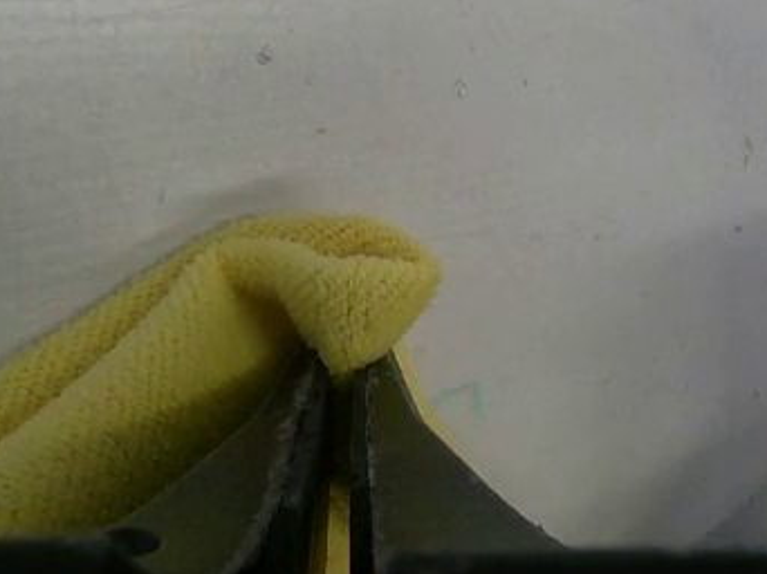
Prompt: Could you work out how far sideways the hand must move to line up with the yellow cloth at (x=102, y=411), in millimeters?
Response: Something like 35 millimeters left.

